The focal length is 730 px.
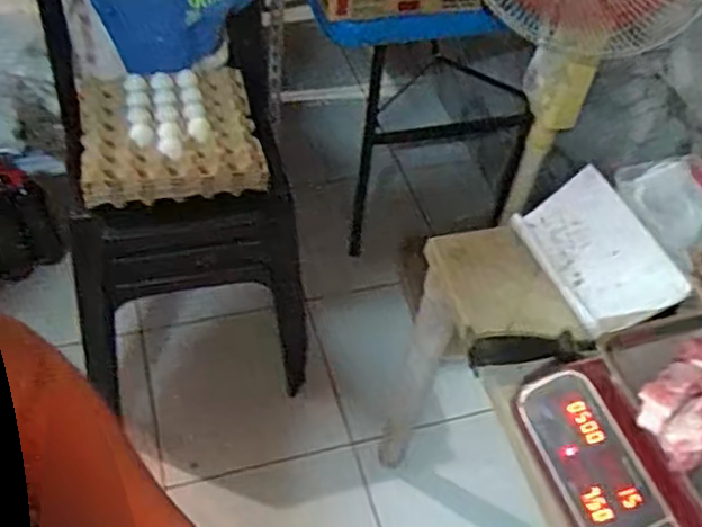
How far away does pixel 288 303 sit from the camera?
5.530 ft

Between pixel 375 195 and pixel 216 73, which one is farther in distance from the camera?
pixel 375 195

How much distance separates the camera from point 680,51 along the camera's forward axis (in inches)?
50.47

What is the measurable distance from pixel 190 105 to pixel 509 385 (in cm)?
74.2

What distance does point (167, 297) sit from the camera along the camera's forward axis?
162.8 centimetres

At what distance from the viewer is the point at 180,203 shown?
1.197m

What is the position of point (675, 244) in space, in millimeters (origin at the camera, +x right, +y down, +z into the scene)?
(445, -25, 1007)

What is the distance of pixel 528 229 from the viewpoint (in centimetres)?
100.3

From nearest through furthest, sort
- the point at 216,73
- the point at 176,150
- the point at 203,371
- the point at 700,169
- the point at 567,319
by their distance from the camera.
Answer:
1. the point at 567,319
2. the point at 700,169
3. the point at 176,150
4. the point at 216,73
5. the point at 203,371

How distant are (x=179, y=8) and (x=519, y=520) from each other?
3.891 ft

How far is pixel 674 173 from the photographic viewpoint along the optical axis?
1.007 meters

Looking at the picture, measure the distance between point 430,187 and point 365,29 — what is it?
31.95 inches

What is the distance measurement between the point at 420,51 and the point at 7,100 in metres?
0.953

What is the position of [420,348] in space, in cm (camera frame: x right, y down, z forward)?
(15.1, 18.6, 160.6)

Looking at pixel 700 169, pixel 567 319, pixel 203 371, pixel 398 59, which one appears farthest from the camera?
pixel 398 59

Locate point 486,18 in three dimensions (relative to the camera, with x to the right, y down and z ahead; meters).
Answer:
(0.243, -0.438, 1.316)

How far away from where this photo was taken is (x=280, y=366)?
161.5cm

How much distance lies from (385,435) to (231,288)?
48.0 centimetres

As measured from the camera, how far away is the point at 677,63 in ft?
4.230

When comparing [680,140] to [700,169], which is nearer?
[700,169]

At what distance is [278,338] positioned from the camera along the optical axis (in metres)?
1.647

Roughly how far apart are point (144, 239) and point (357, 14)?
1.740ft

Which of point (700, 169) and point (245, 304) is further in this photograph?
point (245, 304)
